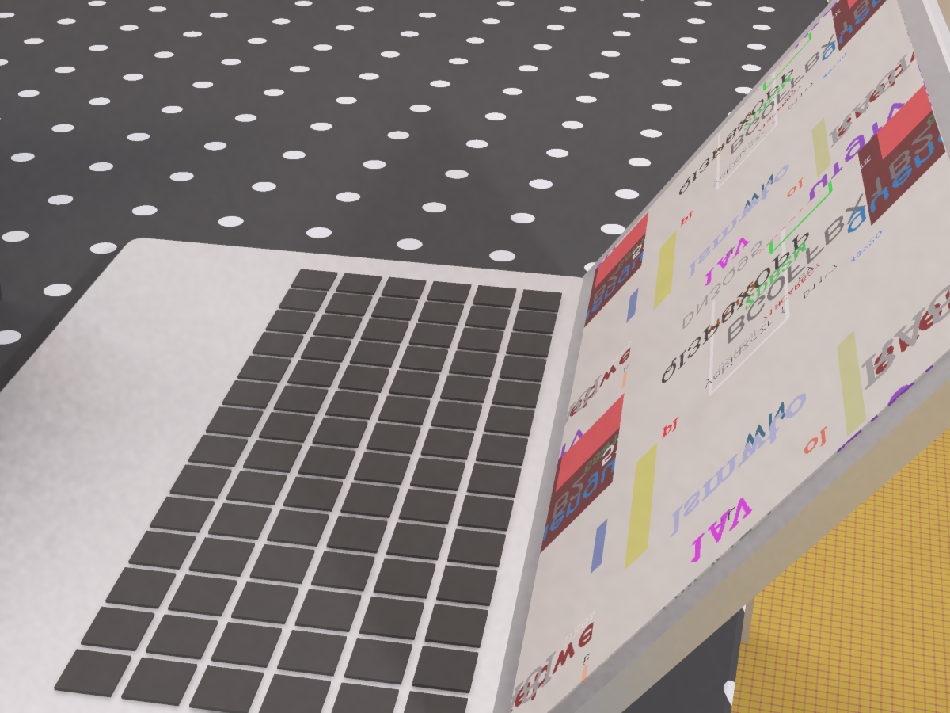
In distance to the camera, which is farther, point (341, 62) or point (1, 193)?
point (341, 62)

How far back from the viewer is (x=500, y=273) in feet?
2.08

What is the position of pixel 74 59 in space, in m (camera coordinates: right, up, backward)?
(-0.242, 0.180, -0.904)

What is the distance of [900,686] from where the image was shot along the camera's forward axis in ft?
4.60

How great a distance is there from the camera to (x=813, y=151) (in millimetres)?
465

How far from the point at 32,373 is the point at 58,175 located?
221mm

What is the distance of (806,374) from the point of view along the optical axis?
0.36 metres

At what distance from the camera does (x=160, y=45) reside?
93.0 cm

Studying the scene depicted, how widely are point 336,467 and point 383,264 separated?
0.521ft

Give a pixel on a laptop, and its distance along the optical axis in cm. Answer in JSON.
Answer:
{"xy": [489, 428], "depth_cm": 52.5}

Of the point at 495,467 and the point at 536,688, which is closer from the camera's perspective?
the point at 536,688

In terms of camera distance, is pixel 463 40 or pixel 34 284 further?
pixel 463 40

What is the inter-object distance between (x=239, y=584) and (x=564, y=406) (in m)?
0.14

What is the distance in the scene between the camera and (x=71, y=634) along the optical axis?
426 mm

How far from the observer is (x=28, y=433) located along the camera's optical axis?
0.52m

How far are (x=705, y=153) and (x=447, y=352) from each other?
0.13 meters

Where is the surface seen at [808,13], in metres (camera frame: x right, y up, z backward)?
(0.229, 0.236, -1.026)

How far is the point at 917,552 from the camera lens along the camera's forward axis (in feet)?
5.20
